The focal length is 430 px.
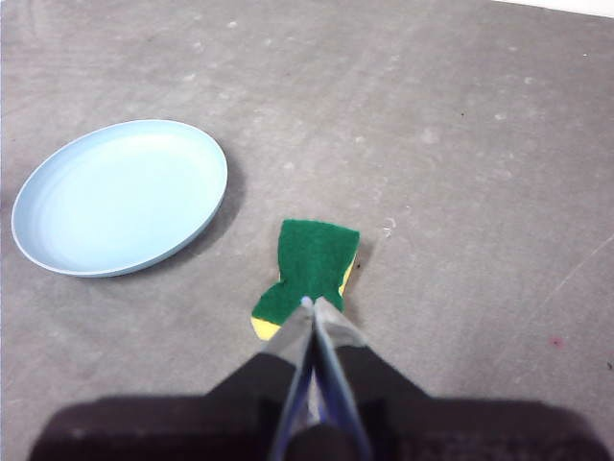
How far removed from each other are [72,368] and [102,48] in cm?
49.6

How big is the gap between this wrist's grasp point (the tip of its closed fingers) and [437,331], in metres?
0.229

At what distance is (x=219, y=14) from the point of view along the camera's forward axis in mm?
683

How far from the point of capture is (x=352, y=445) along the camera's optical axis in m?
0.079

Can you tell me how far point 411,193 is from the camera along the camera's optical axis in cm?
42.5

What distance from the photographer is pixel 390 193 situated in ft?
1.403

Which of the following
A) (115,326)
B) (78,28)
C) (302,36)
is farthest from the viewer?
(78,28)

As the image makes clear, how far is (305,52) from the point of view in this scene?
0.599m

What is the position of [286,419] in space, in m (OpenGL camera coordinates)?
(-0.005, -0.035, -0.081)

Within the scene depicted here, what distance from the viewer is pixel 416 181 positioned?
0.436 m

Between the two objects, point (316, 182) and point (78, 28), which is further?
point (78, 28)

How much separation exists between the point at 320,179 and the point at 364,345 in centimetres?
35.2

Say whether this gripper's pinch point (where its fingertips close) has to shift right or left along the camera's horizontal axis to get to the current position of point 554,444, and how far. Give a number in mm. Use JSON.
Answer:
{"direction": "right", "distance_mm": 30}

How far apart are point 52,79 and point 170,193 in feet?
1.022

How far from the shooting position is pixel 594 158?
1.438 feet

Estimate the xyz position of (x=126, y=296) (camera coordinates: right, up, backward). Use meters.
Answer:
(-0.161, -0.057, -0.372)

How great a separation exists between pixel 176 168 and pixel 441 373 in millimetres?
328

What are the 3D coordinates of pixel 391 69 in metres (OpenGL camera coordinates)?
(0.100, 0.206, -0.561)

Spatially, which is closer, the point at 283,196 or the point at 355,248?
the point at 355,248

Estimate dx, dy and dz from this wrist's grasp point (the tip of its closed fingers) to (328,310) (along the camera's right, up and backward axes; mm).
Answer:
(4, 3, 11)

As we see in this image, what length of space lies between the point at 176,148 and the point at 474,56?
396 millimetres

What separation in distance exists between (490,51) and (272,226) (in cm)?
39.2

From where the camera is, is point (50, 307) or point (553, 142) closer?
point (50, 307)

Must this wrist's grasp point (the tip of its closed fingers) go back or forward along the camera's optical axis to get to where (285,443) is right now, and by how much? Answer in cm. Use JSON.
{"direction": "back", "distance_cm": 5.1}

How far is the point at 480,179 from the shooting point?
0.431m

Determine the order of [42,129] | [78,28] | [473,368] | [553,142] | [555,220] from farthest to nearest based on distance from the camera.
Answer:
1. [78,28]
2. [42,129]
3. [553,142]
4. [555,220]
5. [473,368]

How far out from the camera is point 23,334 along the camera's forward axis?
35.5cm
